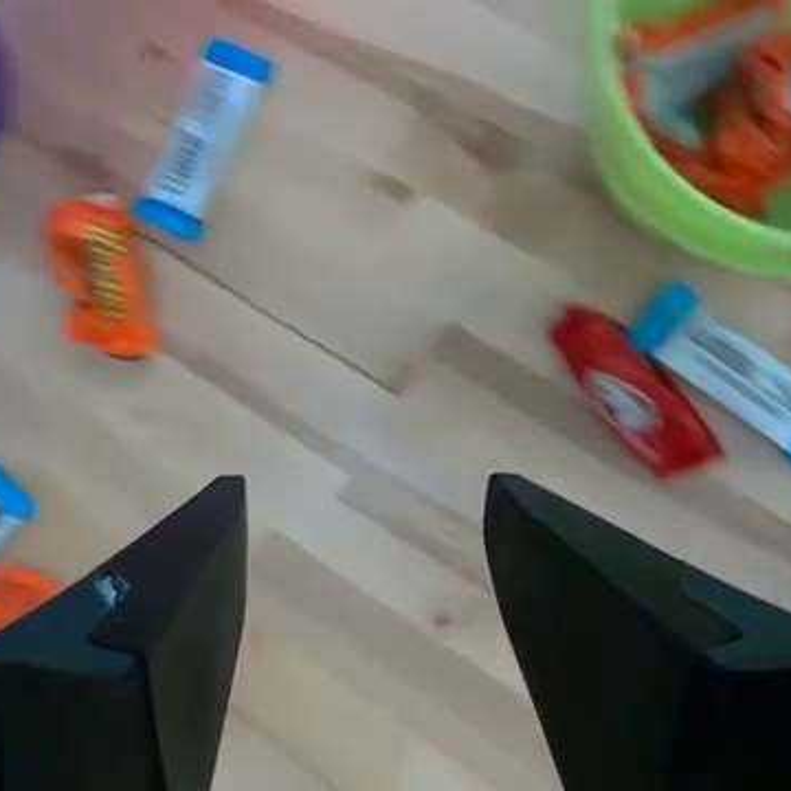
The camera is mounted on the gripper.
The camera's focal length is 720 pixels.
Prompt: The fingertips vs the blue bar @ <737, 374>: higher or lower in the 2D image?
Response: Lower.

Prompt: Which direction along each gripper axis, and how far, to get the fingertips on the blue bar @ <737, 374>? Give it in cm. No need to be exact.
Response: Right: 17 cm, down: 4 cm, forward: 19 cm.

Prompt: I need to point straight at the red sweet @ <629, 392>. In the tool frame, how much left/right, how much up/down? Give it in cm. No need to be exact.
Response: Right: 12 cm, down: 5 cm.

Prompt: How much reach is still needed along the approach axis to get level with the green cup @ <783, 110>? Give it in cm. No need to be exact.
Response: Roughly 18 cm.

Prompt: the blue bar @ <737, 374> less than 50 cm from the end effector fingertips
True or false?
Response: True.

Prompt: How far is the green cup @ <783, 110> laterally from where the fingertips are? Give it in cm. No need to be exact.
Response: Right: 16 cm.

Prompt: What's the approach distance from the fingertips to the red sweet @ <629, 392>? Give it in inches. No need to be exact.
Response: Roughly 7 in.

